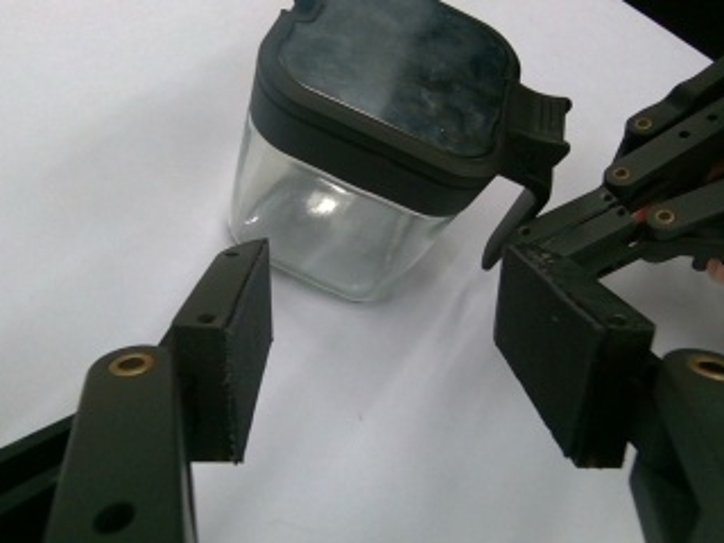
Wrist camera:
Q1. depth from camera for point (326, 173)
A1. 0.14 metres.

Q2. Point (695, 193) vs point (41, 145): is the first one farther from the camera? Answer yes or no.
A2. No.

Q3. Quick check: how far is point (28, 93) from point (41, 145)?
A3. 0.03 metres.

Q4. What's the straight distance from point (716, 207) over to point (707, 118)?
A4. 0.03 metres.

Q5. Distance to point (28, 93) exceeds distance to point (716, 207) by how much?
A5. 0.05 metres.

